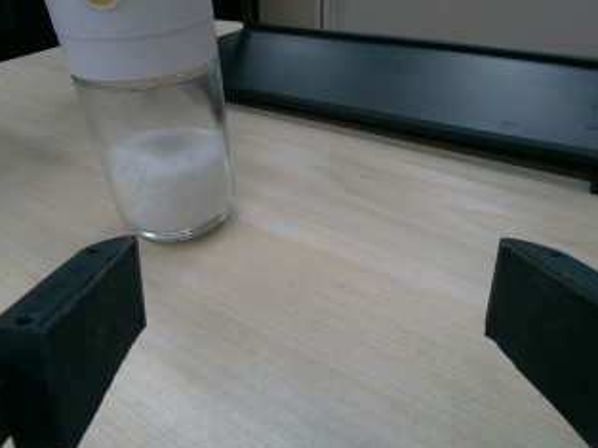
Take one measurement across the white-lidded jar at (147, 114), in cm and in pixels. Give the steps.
True size ≈ 5.5 cm
Opposite edges: (88, 123), (224, 104)
Apparent size = √((224 - 88)² + (123 - 104)²) = 137 px
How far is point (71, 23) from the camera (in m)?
0.138
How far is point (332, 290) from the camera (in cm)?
17.6
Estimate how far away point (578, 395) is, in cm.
7.2
